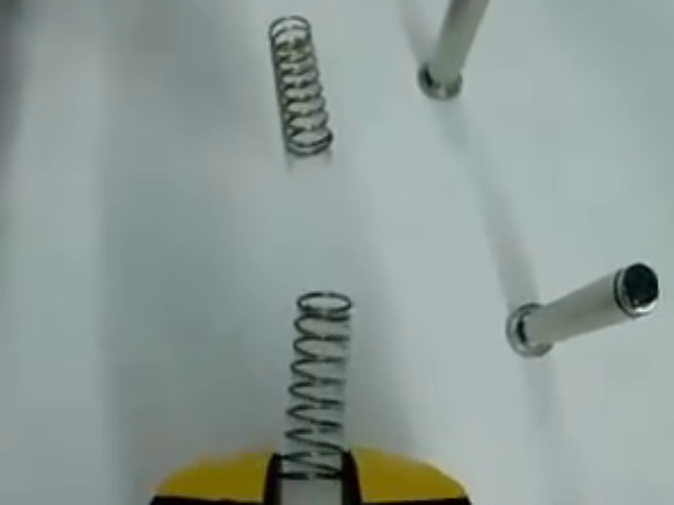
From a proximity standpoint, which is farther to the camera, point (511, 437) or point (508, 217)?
point (508, 217)

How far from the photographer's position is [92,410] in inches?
5.03

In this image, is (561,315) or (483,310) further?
(483,310)

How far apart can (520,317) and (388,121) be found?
80mm

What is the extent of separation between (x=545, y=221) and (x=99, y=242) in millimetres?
150

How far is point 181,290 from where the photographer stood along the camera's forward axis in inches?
5.58

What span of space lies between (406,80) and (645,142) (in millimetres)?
107

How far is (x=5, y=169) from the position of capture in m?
0.152

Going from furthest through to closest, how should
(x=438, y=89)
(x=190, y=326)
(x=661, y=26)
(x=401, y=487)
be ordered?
1. (x=661, y=26)
2. (x=438, y=89)
3. (x=190, y=326)
4. (x=401, y=487)

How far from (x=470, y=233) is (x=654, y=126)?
11.2cm

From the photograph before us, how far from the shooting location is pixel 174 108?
0.531 ft

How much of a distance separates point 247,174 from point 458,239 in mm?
72

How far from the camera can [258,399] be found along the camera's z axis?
0.133 metres

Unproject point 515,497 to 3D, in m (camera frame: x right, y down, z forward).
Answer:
(0.056, 0.074, 0.127)

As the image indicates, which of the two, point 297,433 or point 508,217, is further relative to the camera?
point 508,217

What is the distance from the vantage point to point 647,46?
193 millimetres

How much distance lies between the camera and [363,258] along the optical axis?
0.148 m

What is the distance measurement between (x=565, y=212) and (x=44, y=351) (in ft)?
0.599

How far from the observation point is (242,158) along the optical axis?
6.17 inches

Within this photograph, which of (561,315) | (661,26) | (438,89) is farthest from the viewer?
(661,26)

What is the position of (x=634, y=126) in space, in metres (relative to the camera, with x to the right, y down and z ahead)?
(0.128, -0.053, 0.174)

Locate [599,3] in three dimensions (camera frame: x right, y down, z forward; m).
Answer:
(0.139, -0.127, 0.199)

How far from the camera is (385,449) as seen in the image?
131mm
